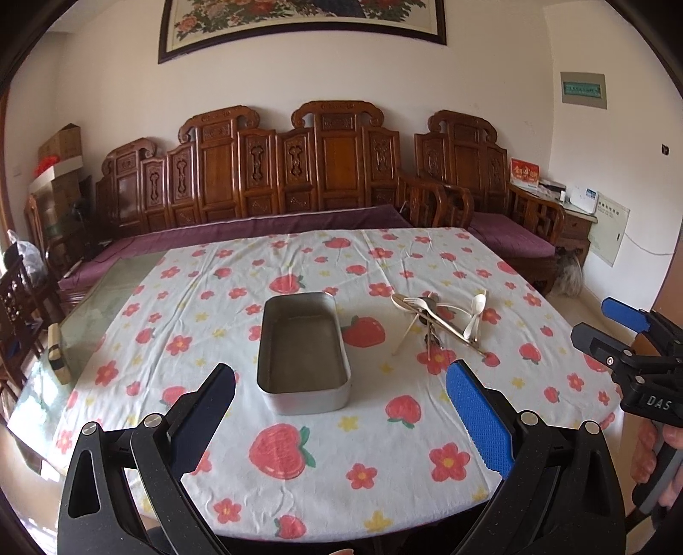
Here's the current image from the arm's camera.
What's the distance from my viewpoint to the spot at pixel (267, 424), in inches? 12.1 in
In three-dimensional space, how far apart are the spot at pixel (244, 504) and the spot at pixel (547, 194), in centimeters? 216.4 cm
